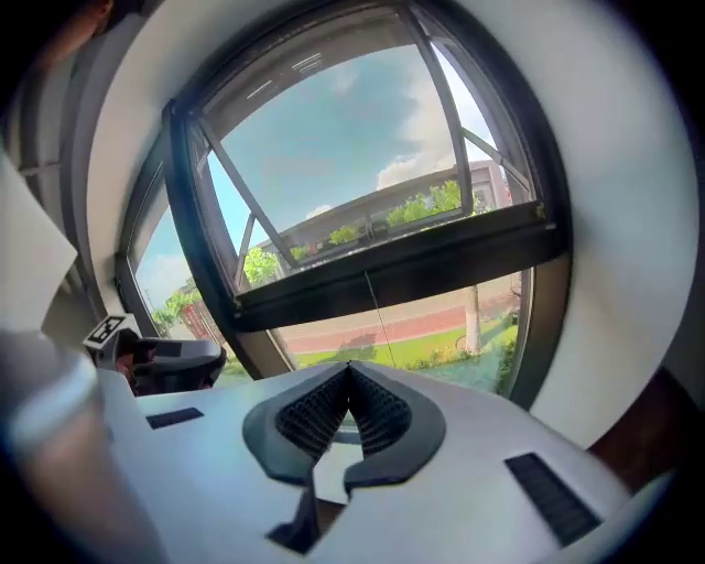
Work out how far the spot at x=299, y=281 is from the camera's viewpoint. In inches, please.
14.3 in
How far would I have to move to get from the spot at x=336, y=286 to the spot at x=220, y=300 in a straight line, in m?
0.363 m
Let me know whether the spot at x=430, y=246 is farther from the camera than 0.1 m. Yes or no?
yes
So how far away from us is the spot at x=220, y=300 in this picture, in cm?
41.5 cm
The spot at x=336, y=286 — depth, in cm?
34.3 cm
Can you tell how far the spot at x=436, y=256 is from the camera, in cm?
27.9 cm
